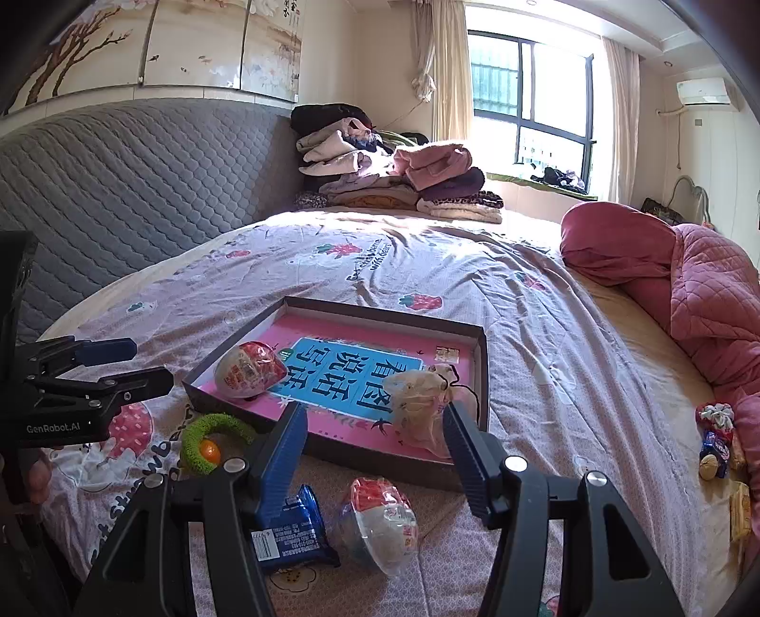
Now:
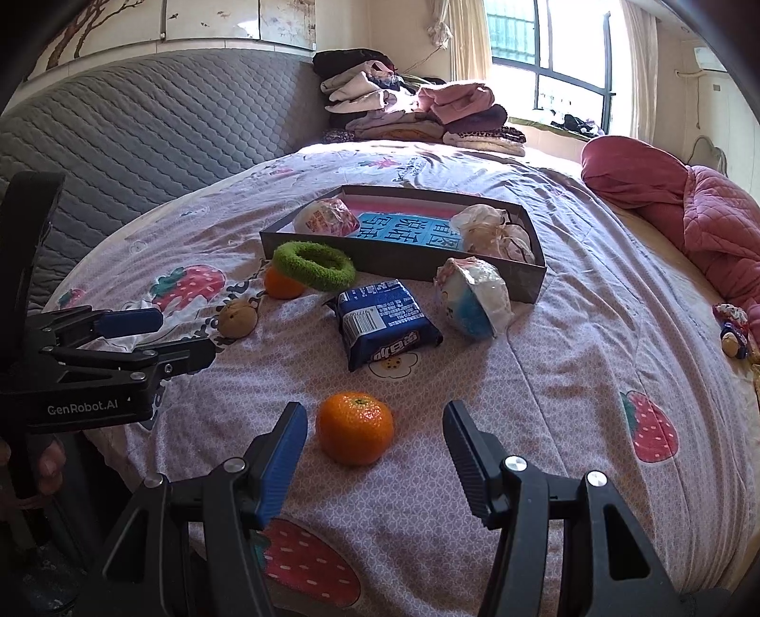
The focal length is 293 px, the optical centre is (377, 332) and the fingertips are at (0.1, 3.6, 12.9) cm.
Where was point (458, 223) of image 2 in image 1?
[392, 389]
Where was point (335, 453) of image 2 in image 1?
out of view
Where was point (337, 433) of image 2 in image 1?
out of view
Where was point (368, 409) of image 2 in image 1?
out of view
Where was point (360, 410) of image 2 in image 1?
out of view
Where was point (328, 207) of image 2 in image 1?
[246, 362]
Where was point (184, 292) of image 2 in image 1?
[117, 434]
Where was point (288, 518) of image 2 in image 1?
out of view
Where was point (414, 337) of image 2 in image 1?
[311, 560]
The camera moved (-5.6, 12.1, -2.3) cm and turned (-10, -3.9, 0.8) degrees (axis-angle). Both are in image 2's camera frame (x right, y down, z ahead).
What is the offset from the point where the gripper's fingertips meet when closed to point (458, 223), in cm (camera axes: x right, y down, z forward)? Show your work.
Same point in image 1: (392, 389)
Lens distortion: too large to triangulate
Depth ≈ 28.6 cm
Right of the camera ≈ 8.6 cm
Down from the camera ≈ -11.6 cm
From the fingertips = (right, down, depth) - fingertips = (8.6, -11.6, 28.6) - (0.1, 3.6, 12.9) = (8.5, -15.2, 15.7) cm
Would the fingertips close on that exact spot? no
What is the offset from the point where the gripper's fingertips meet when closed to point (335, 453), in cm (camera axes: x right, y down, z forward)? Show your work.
Same point in image 1: out of view, so can't triangulate
Depth ≈ 13.7 cm
Right of the camera ≈ -2.1 cm
Down from the camera ≈ 6.1 cm
From the fingertips = (right, down, depth) - fingertips = (-2.1, 6.1, 13.7) - (0.1, 3.6, 12.9) = (-2.2, 2.5, 0.8) cm
Would the fingertips close on that exact spot? no
